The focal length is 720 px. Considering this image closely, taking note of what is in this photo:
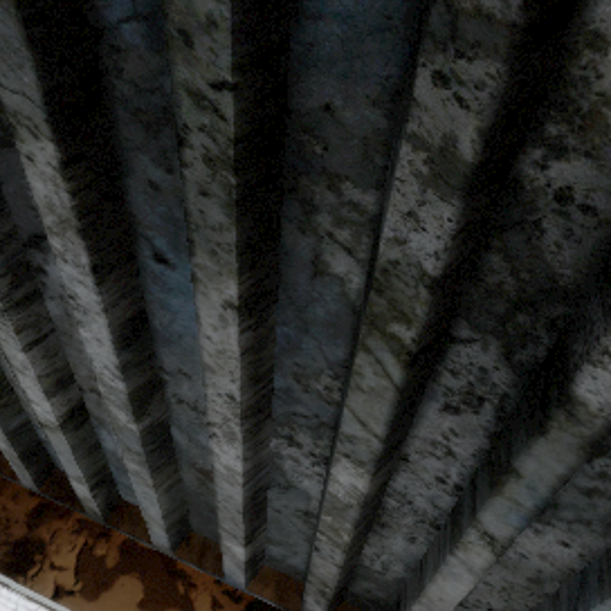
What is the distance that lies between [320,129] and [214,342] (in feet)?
2.63

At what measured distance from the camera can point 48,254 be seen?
2690 millimetres

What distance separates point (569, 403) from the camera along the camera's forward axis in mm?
1895

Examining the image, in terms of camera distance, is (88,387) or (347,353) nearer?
(347,353)

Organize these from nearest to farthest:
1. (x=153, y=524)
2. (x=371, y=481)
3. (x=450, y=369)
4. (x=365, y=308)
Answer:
(x=365, y=308) < (x=450, y=369) < (x=371, y=481) < (x=153, y=524)

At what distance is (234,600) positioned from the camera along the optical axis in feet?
14.1

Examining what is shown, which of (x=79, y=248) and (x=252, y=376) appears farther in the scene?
(x=252, y=376)

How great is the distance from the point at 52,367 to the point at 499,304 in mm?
2079

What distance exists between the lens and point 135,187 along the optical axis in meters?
2.23

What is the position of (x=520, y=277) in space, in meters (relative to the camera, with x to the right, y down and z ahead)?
(0.51, -0.05, 1.91)

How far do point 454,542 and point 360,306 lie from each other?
3.64ft

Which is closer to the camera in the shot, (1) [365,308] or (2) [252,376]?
(1) [365,308]

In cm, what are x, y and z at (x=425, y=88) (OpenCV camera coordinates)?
(20, -37, 146)

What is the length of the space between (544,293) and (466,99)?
0.65m

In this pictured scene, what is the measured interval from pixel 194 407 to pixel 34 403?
899 millimetres

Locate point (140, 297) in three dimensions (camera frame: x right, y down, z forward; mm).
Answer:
(-602, -23, 2617)

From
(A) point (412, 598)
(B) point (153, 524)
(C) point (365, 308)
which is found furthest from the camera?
(B) point (153, 524)

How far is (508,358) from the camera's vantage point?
212 centimetres

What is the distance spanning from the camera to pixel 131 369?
9.24ft

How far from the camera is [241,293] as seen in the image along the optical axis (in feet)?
6.98

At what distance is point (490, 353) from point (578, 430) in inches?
12.5

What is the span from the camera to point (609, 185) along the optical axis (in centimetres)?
165

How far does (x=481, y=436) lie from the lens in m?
2.43
